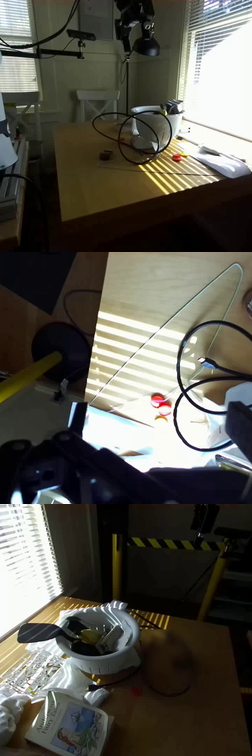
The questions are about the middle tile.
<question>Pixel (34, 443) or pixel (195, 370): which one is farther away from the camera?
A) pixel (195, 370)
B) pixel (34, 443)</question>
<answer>B</answer>
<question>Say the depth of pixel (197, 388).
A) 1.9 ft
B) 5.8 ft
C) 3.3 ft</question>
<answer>A</answer>
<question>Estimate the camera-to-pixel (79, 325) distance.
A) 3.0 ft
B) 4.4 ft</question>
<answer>B</answer>
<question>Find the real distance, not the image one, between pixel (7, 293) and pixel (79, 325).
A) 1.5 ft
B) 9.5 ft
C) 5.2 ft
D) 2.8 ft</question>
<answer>A</answer>
